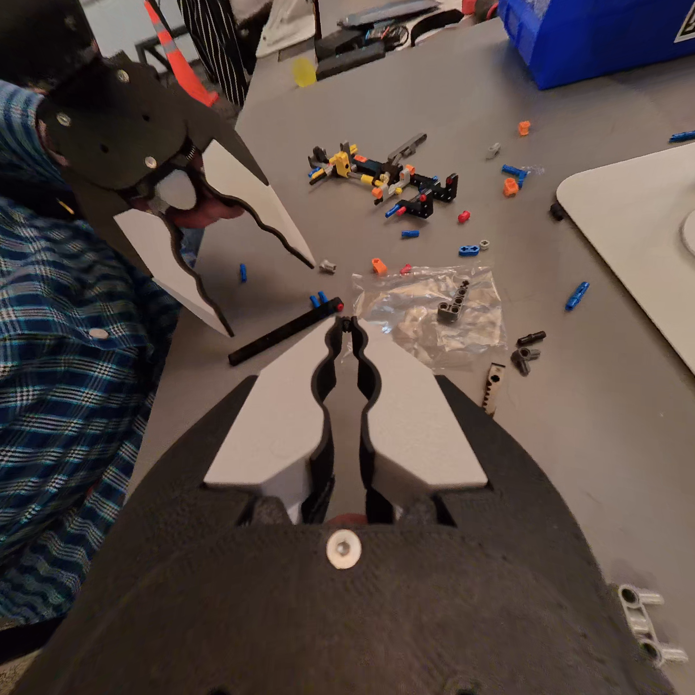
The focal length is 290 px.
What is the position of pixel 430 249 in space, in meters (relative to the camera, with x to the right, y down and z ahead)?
(0.072, -0.085, 0.253)

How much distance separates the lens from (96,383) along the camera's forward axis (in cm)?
20.4

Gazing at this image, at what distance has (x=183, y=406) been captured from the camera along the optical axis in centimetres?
22.9

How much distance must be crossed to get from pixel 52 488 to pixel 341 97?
23.37 inches

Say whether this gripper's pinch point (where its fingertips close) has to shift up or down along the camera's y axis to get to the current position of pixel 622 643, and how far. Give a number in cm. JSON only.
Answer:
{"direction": "down", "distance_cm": 5.8}

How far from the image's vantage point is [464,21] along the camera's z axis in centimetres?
54.3

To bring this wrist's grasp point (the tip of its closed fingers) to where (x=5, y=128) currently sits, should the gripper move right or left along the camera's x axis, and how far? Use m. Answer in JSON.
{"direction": "left", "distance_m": 0.234}

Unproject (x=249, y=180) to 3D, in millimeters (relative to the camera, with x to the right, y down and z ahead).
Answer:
(-66, -114, 198)

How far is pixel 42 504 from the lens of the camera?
19.8cm

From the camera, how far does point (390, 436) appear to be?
0.07 m

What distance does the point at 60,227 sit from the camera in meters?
0.23

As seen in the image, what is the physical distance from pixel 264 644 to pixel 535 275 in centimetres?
24.8

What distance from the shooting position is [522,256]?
22.5cm

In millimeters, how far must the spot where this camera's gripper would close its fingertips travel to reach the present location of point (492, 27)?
619

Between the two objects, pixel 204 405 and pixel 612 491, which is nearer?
pixel 612 491

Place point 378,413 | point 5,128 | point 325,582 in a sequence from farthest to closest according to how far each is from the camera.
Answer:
point 5,128 → point 378,413 → point 325,582

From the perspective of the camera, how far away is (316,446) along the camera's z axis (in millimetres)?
71

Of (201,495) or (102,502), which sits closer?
(201,495)

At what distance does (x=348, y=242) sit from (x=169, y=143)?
153 millimetres

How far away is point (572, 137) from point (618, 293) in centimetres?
19.4

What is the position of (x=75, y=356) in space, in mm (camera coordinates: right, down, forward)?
(-178, 6, 191)

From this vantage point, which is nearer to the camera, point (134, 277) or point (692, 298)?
point (692, 298)

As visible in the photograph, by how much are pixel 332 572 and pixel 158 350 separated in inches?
12.06

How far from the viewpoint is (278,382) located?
92 mm

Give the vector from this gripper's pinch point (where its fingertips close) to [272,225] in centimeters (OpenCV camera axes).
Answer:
(-5.5, -7.3, 5.6)

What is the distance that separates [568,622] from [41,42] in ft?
0.70

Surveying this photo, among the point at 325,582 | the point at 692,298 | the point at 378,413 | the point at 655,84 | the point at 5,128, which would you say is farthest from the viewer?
the point at 655,84
